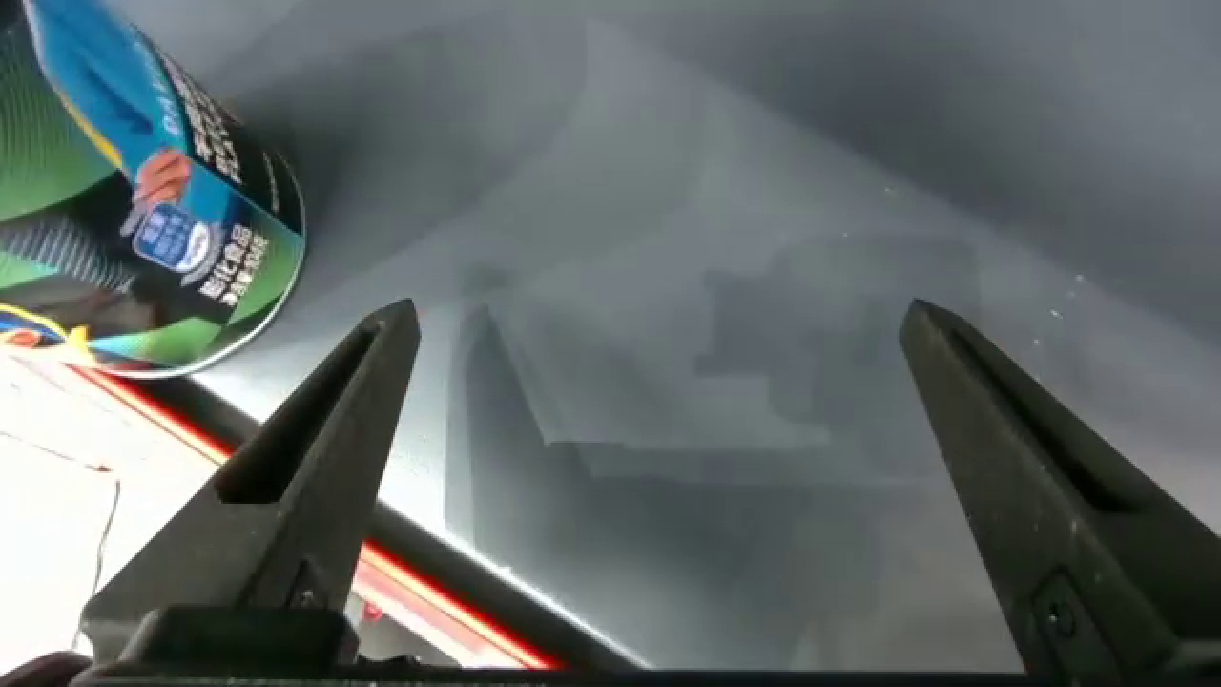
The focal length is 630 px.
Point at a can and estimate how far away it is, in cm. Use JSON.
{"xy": [155, 216], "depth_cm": 11.4}
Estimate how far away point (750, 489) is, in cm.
14.8
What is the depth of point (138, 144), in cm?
10.8
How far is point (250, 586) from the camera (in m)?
0.066
